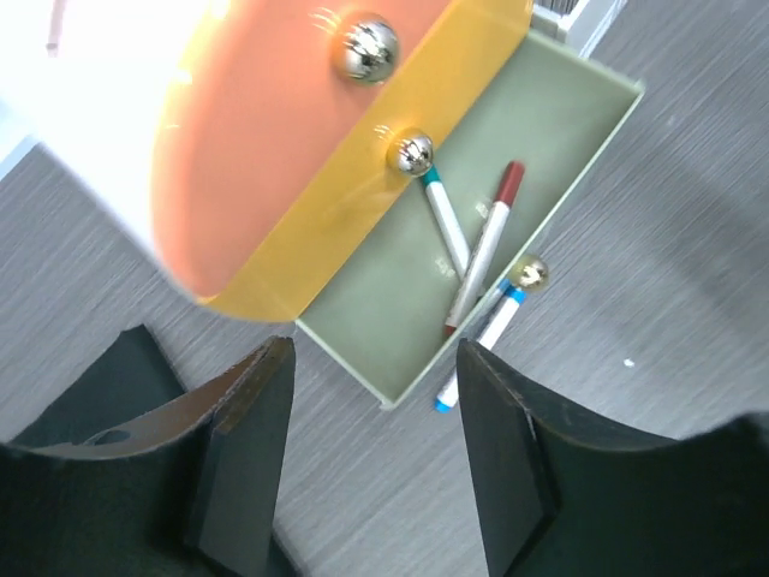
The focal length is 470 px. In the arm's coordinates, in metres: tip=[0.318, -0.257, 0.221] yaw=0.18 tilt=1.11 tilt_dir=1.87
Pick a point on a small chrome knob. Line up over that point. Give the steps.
Small chrome knob: pixel (364, 41)
Where the gripper would land: (423, 368)
Gap right in the picture ≈ 0.002 m
Gap up in the picture ≈ 0.095 m
Picture right, in the arm's axes = (cos(yaw), sin(yaw)) = (cos(0.18), sin(0.18)) = (0.984, 0.179)
Picture up, in the arm's axes = (-sin(yaw), cos(yaw)) = (-0.179, 0.984)
Move = gap right × picture right + gap up × picture up = 0.002 × (0.984, 0.179) + 0.095 × (-0.179, 0.984) = (-0.015, 0.094) m
Goal = tip + move = (0.318, -0.257) + (-0.015, 0.094) = (0.303, -0.163) m
Distance to move = √((-0.015)² + 0.094²) = 0.095 m
Already lined up (within 0.02 m)? 0.095 ≥ 0.02, so no
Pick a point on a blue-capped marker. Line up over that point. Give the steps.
Blue-capped marker: pixel (511, 301)
Where the gripper would land: (423, 368)
Gap right in the picture ≈ 0.051 m
Gap up in the picture ≈ 0.050 m
Picture right, in the arm's axes = (cos(yaw), sin(yaw)) = (cos(0.18), sin(0.18)) = (0.984, 0.179)
Picture up, in the arm's axes = (-sin(yaw), cos(yaw)) = (-0.179, 0.984)
Move = gap right × picture right + gap up × picture up = 0.051 × (0.984, 0.179) + 0.050 × (-0.179, 0.984) = (0.041, 0.058) m
Goal = tip + move = (0.318, -0.257) + (0.041, 0.058) = (0.359, -0.199) m
Distance to move = √(0.041² + 0.058²) = 0.071 m
Already lined up (within 0.02 m)? 0.071 ≥ 0.02, so no
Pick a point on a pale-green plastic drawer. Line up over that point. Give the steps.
Pale-green plastic drawer: pixel (554, 107)
Where the gripper would land: (423, 368)
Gap right in the picture ≈ 0.080 m
Gap up in the picture ≈ 0.153 m
Picture right, in the arm's axes = (cos(yaw), sin(yaw)) = (cos(0.18), sin(0.18)) = (0.984, 0.179)
Picture up, in the arm's axes = (-sin(yaw), cos(yaw)) = (-0.179, 0.984)
Move = gap right × picture right + gap up × picture up = 0.080 × (0.984, 0.179) + 0.153 × (-0.179, 0.984) = (0.051, 0.165) m
Goal = tip + move = (0.318, -0.257) + (0.051, 0.165) = (0.369, -0.092) m
Distance to move = √(0.051² + 0.165²) = 0.173 m
Already lined up (within 0.02 m)? 0.173 ≥ 0.02, so no
